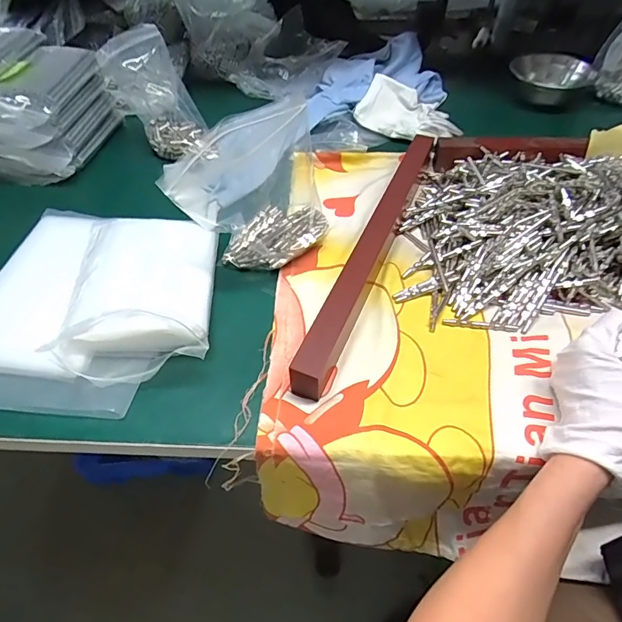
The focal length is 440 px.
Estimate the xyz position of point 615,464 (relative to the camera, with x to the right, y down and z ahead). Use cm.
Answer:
(19.3, 9.7, 27.8)

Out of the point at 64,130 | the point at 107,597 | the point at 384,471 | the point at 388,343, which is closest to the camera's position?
the point at 384,471

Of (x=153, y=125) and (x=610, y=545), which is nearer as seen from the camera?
(x=610, y=545)

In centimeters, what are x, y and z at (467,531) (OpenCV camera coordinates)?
(14.1, 19.8, 39.2)

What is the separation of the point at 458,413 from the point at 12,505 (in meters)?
1.012

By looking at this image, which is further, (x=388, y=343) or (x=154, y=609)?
(x=154, y=609)

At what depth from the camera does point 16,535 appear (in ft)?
3.026

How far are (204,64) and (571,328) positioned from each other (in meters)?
0.678

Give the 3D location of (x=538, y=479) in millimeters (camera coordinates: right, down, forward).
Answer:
(154, 115, 297)

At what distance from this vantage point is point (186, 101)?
0.608 m

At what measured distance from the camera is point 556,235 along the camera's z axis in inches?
16.99

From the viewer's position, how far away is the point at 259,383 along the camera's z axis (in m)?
0.376

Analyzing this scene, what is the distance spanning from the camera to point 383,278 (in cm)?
45.0

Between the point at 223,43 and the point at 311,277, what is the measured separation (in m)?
0.499

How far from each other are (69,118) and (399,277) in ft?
1.556

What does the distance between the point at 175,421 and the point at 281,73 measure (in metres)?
0.623

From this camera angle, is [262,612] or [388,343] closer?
[388,343]

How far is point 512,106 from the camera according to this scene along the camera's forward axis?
68.5cm

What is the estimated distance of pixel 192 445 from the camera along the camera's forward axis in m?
0.344

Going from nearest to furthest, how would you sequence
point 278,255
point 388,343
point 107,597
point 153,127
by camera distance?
1. point 388,343
2. point 278,255
3. point 153,127
4. point 107,597

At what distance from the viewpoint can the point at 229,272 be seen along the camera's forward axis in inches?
18.61

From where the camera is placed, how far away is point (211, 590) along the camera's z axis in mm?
974

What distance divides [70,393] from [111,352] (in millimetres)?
47
